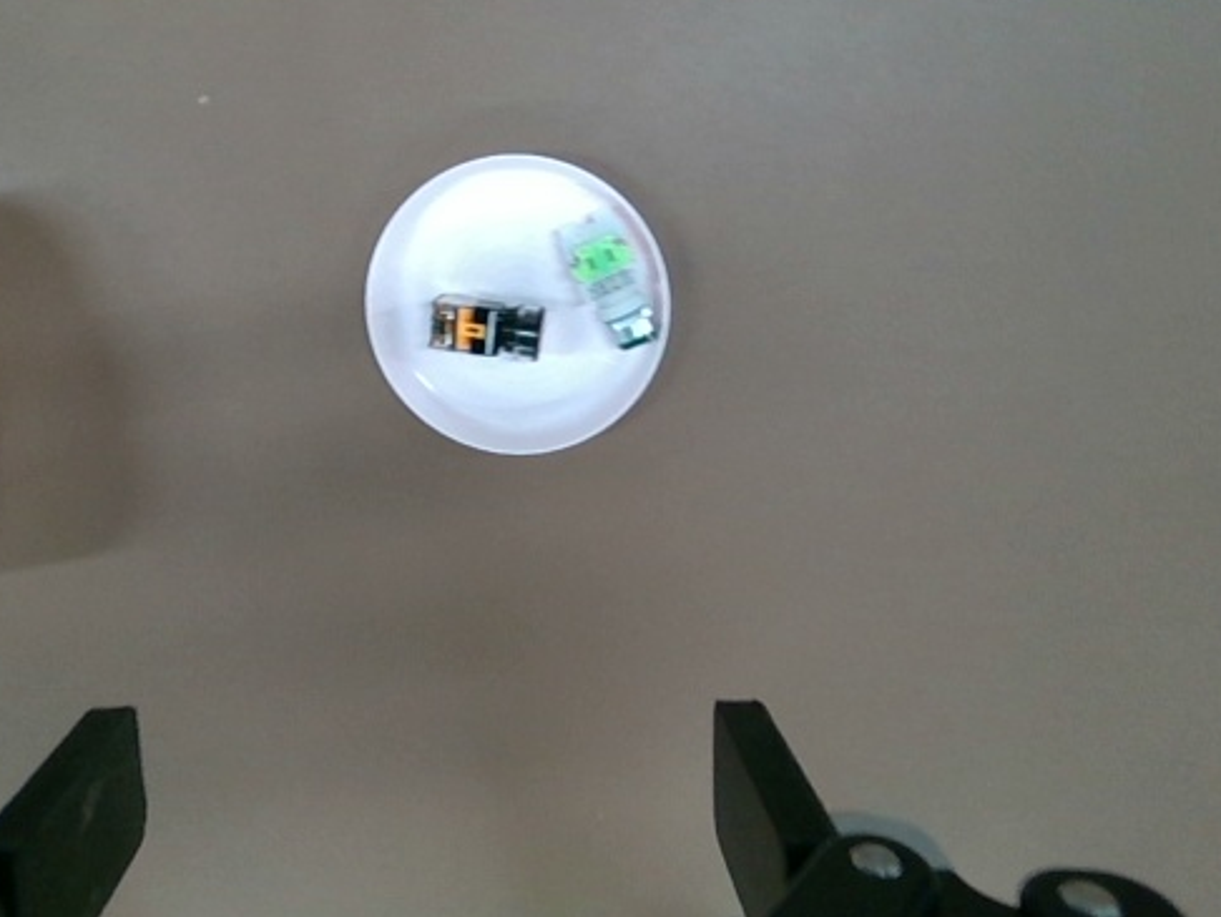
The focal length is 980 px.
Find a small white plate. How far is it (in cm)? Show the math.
Location: (476, 232)
Edge pixels: (365, 305), (669, 305)
Apparent size = 669 - 365 = 304 px
True size ~ 18.6 cm
Distance from the camera = focal length * true size / apparent size = 980 * 18.6 / 304 = 60.0 cm
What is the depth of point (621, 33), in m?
0.568
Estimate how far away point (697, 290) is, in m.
0.595
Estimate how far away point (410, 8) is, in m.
0.579
